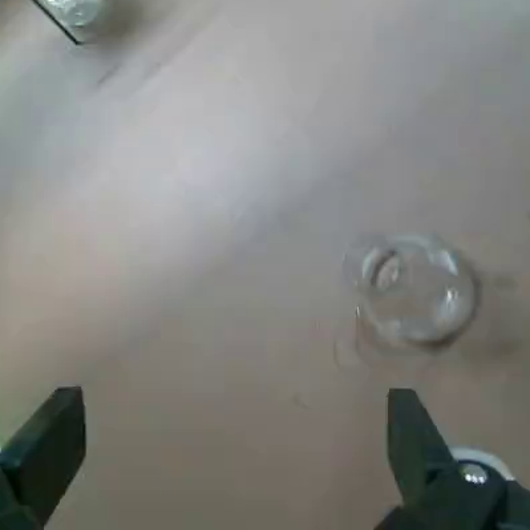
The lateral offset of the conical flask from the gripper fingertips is 13.1 centimeters right.
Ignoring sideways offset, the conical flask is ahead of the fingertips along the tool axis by 27.6 centimeters.
